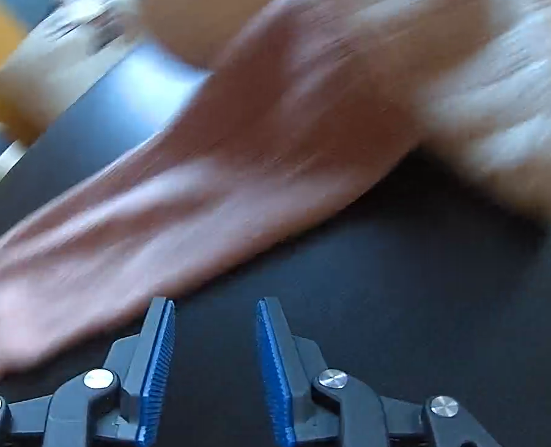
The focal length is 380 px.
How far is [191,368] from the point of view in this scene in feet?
0.58

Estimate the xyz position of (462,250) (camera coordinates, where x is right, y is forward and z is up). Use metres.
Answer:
(0.087, 0.158, -0.013)

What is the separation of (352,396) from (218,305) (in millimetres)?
124

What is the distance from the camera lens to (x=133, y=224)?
0.746 feet

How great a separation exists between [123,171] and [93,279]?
0.08m

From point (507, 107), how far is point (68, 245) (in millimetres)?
279

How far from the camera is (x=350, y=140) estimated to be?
19.5 cm

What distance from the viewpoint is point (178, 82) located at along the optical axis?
12.90 inches

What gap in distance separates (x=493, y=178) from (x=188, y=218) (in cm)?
16.7

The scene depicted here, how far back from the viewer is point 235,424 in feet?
0.51

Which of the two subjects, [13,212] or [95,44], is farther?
[95,44]

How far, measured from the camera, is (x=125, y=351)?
0.293 ft

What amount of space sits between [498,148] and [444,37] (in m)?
0.06

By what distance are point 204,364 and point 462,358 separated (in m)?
0.12

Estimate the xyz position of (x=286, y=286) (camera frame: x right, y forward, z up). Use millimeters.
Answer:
(6, 183, -31)

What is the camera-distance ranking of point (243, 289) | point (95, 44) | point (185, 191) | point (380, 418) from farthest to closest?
1. point (95, 44)
2. point (185, 191)
3. point (243, 289)
4. point (380, 418)

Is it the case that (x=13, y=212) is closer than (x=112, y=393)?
No

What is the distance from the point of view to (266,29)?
190 millimetres

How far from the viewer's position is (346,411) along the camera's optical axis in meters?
0.07

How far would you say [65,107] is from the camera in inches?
25.94

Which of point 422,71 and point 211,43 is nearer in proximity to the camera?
point 422,71

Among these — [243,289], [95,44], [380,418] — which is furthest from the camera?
[95,44]

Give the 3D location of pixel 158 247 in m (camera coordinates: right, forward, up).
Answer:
(-0.069, 0.214, -0.014)
